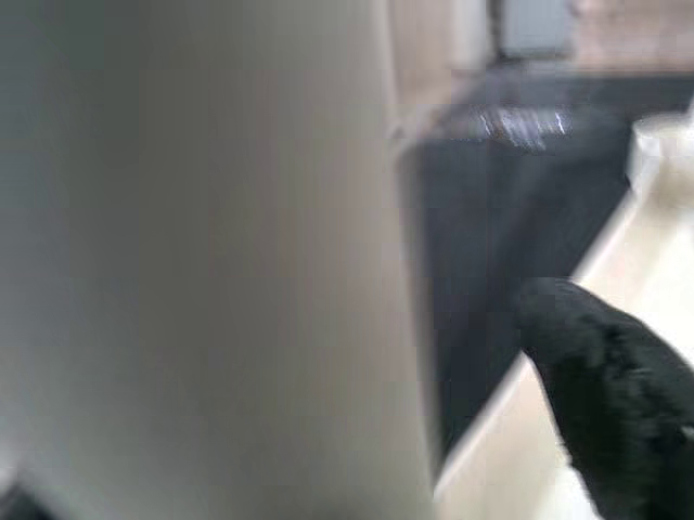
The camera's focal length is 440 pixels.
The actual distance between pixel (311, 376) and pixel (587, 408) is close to 0.043 metres.
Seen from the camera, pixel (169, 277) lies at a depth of 0.065 metres.
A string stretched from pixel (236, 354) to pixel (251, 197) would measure 0.023 metres.
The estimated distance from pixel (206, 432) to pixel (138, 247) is 0.032 metres.
